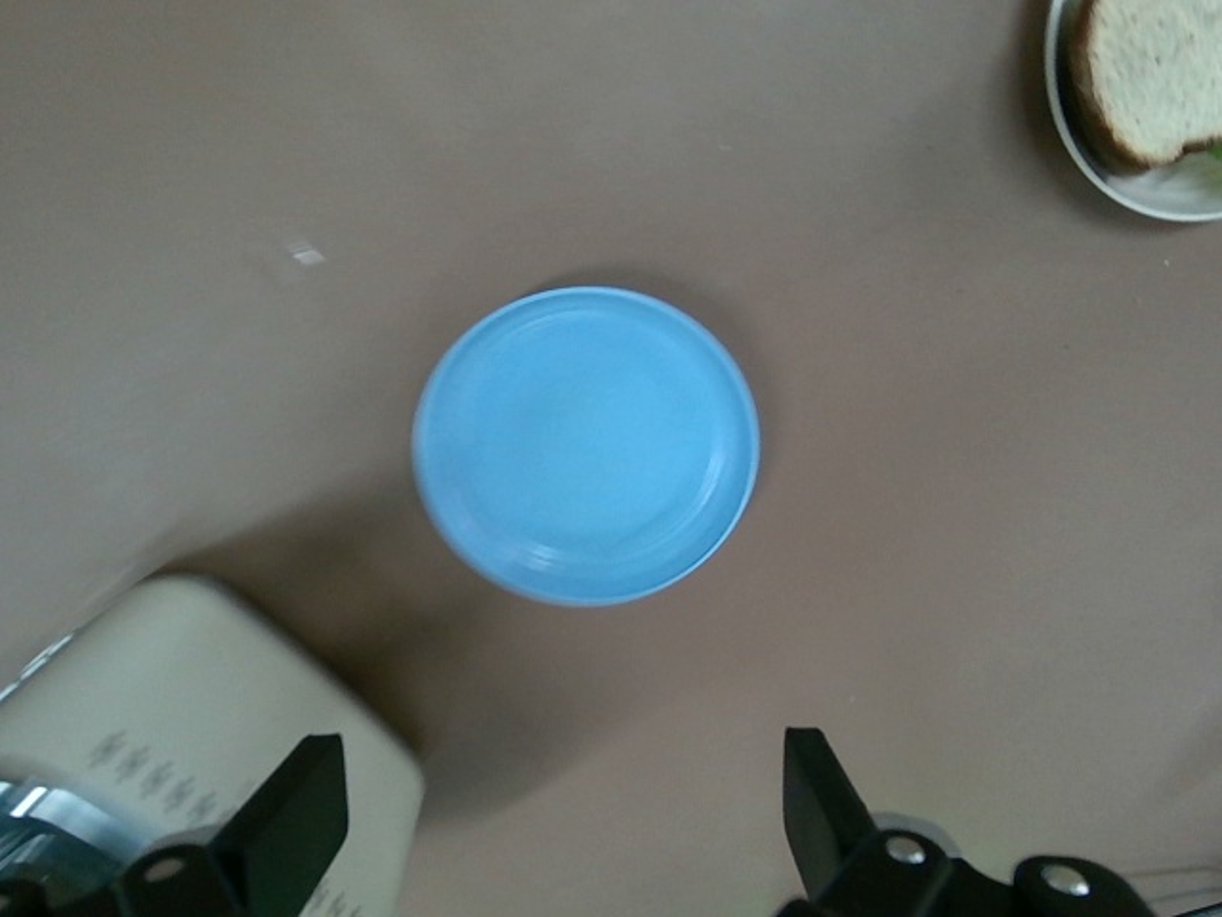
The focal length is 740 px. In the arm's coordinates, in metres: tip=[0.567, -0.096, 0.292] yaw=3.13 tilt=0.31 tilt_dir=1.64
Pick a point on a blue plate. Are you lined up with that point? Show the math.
Blue plate: at (587, 446)
Spot straight below the gripper: (585, 381)
Error right in the picture ≈ 0.000 m
Error up in the picture ≈ -0.040 m
Picture right, in the arm's axes = (cos(yaw), sin(yaw)) = (cos(3.13), sin(3.13)) = (-1.000, 0.012)
Picture up, in the arm's axes = (-sin(yaw), cos(yaw)) = (-0.012, -1.000)
Move = error right · picture right + error up · picture up = 0.000 · (-1.000, 0.012) + (-0.040) · (-0.012, -1.000) = (0.000, 0.040) m
New position = tip + move = (0.567, -0.096) + (0.000, 0.040) = (0.567, -0.056) m
Length of the move = √(0.000² + 0.040²) = 0.040 m
Lined up (within 0.02 m)? 0.040 ≥ 0.02, so no
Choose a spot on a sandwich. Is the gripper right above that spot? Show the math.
Sandwich: at (1144, 79)
Spot straight below the gripper: (585, 381)
Error right in the picture ≈ 0.291 m
Error up in the picture ≈ 0.154 m
Picture right, in the arm's axes = (cos(yaw), sin(yaw)) = (cos(3.13), sin(3.13)) = (-1.000, 0.012)
Picture up, in the arm's axes = (-sin(yaw), cos(yaw)) = (-0.012, -1.000)
Move = error right · picture right + error up · picture up = 0.291 · (-1.000, 0.012) + 0.154 · (-0.012, -1.000) = (-0.293, -0.151) m
New position = tip + move = (0.567, -0.096) + (-0.293, -0.151) = (0.274, -0.247) m
Length of the move = √((-0.293)² + (-0.151)²) = 0.330 m
Lined up (within 0.02 m)? 0.330 ≥ 0.02, so no
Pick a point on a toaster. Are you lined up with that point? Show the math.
Toaster: at (193, 747)
Spot straight below the gripper: (585, 381)
Error right in the picture ≈ -0.206 m
Error up in the picture ≈ -0.155 m
Picture right, in the arm's axes = (cos(yaw), sin(yaw)) = (cos(3.13), sin(3.13)) = (-1.000, 0.012)
Picture up, in the arm's axes = (-sin(yaw), cos(yaw)) = (-0.012, -1.000)
Move = error right · picture right + error up · picture up = -0.206 · (-1.000, 0.012) + (-0.155) · (-0.012, -1.000) = (0.208, 0.153) m
New position = tip + move = (0.567, -0.096) + (0.208, 0.153) = (0.775, 0.057) m
Length of the move = √(0.208² + 0.153²) = 0.258 m
Lined up (within 0.02 m)? 0.258 ≥ 0.02, so no
